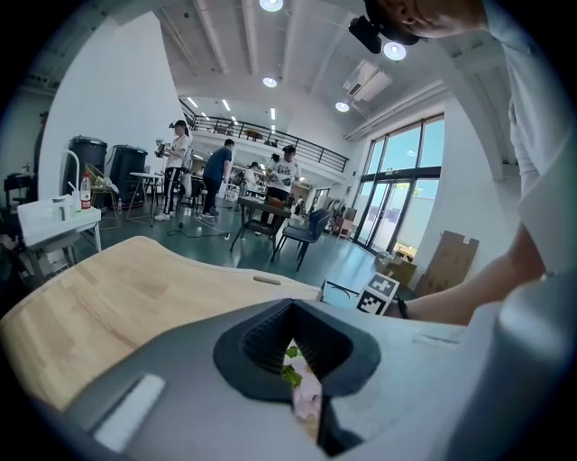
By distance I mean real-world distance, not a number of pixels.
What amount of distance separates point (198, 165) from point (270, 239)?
7.456 m

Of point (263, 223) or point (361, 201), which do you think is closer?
point (263, 223)

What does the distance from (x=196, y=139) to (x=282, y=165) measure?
18.488ft

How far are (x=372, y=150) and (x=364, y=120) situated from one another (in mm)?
1496

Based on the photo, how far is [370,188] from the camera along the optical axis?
14.213 feet

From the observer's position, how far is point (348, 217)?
5013mm

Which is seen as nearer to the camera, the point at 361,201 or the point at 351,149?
the point at 361,201

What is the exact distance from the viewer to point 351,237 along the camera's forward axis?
4887 mm

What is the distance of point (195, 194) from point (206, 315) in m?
2.699

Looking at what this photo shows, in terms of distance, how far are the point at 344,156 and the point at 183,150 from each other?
20.421 ft

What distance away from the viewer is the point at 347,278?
1821mm

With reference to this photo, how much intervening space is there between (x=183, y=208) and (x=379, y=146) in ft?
21.656

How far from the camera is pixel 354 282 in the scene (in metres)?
1.772

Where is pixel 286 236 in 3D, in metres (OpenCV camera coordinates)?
(-0.040, 0.045, 1.504)

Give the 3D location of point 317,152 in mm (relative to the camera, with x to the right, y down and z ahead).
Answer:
(1234, -3535, 5450)

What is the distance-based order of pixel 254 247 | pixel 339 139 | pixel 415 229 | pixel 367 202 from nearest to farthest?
pixel 254 247 → pixel 415 229 → pixel 367 202 → pixel 339 139

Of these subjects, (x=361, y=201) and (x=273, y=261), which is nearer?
(x=273, y=261)

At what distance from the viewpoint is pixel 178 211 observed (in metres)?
2.233

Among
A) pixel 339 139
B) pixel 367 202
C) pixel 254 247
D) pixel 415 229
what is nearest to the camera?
pixel 254 247

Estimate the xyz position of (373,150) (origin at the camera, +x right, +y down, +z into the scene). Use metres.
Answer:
(3.362, -3.285, 4.480)

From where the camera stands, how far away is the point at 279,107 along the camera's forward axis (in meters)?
4.843

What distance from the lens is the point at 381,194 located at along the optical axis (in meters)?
3.833

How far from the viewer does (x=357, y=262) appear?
2.666m
